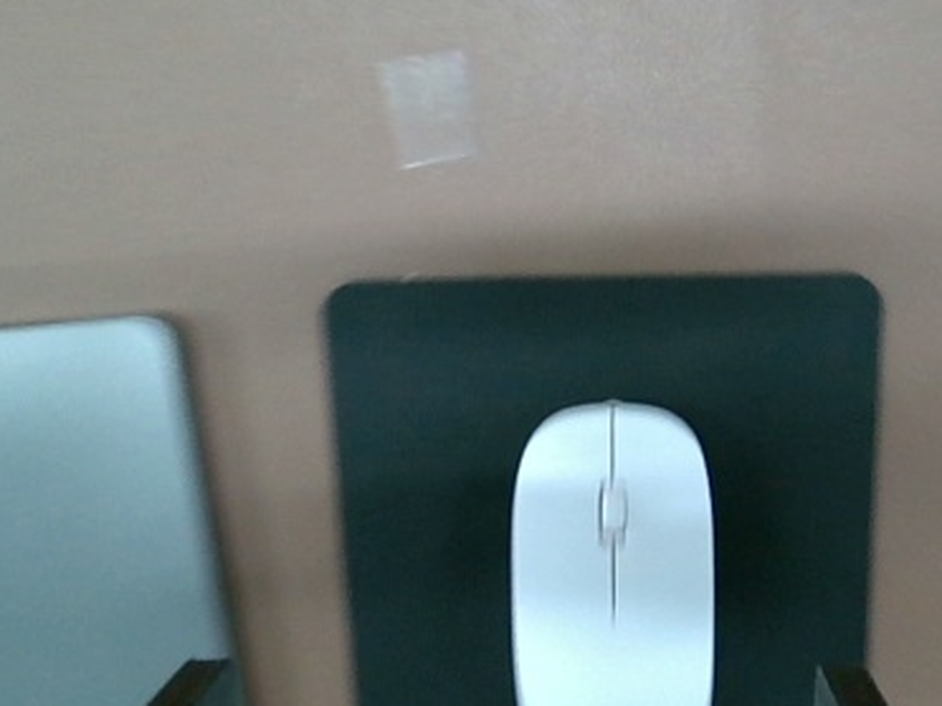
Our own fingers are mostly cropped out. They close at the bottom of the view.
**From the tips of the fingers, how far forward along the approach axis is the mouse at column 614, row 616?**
Estimated 13cm.

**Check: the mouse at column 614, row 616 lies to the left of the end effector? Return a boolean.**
false

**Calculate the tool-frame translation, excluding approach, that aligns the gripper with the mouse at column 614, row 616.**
Shift 2cm right and 4cm down.

